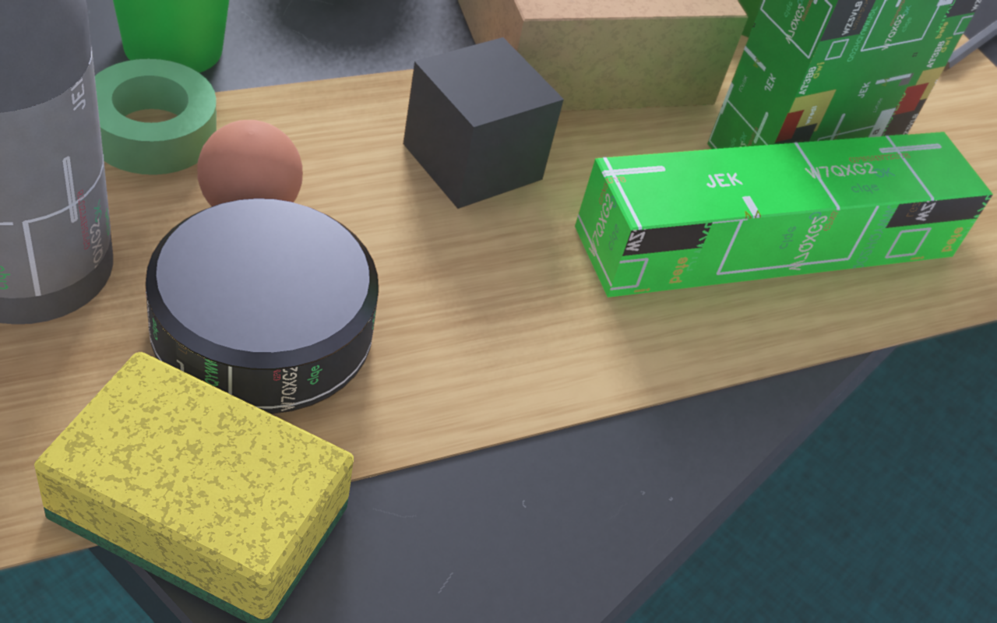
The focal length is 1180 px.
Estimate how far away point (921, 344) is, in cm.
179.7
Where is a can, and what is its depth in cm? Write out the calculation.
Position in the image: (263, 302)
Edges: (157, 246), (369, 348)
Apparent size = √((369 − 157)² + (348 − 246)²) = 235 px
Physical size ≈ 8.6 cm
Distance from the camera = focal length × physical size / apparent size = 1180 × 8.6 / 235 = 43.2 cm
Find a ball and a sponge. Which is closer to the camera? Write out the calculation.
Ball: at (249, 164), depth ≈ 46.8 cm
Sponge: at (196, 487), depth ≈ 37.5 cm
Compare the depths: 37.5 < 46.8
Closer: sponge
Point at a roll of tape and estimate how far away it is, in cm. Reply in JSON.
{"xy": [159, 93], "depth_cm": 53.0}
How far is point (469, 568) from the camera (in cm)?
41.1
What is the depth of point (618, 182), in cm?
49.2
